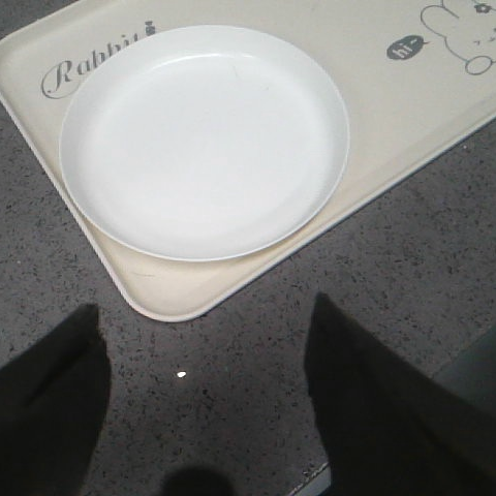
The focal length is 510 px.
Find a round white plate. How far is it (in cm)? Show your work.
Location: (205, 142)
Opposite edges: (60, 143), (347, 143)
Size in the image = 347 − 60 = 287 px
Physical size ≈ 18.0 cm
Depth = focal length × physical size ÷ size in the image = 510 × 18.0 ÷ 287 = 32.0 cm
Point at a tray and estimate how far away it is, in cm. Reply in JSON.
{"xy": [419, 82], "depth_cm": 34.7}
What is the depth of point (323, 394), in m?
0.107
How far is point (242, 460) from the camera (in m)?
0.248
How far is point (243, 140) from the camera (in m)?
0.334
